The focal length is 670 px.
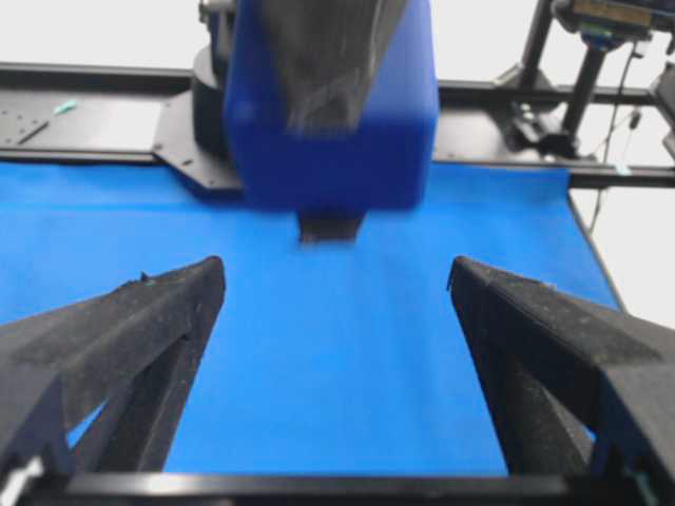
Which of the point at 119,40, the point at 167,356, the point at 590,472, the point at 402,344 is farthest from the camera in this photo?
the point at 119,40

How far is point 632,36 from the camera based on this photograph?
422 mm

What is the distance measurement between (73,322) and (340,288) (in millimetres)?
434

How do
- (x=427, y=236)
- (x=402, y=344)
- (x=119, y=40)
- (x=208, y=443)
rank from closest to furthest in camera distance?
(x=208, y=443) → (x=402, y=344) → (x=427, y=236) → (x=119, y=40)

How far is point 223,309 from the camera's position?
0.52m

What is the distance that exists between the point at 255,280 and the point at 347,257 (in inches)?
3.21

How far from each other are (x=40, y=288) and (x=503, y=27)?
27.22 inches

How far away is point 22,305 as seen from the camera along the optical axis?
1.655 feet

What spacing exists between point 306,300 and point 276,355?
58mm

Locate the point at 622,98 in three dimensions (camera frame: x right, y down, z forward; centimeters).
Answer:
(34.5, -17.5, 77.8)

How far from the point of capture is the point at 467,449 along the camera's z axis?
44.5 centimetres

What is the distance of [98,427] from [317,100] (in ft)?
0.25

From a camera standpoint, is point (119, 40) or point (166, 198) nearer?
point (166, 198)

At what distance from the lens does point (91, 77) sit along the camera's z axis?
0.72 m

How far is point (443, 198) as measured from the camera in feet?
2.07

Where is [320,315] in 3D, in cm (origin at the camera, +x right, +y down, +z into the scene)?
(-0.5, 5.1, 52.0)

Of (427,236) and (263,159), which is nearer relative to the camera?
(263,159)

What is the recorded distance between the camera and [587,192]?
2.171 feet

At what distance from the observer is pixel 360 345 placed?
50.2 centimetres

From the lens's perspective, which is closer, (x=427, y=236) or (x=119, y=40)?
(x=427, y=236)

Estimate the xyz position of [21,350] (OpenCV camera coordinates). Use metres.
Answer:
(-0.044, 0.015, 0.097)

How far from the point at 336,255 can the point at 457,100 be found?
0.30 meters

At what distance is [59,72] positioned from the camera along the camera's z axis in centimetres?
71.9
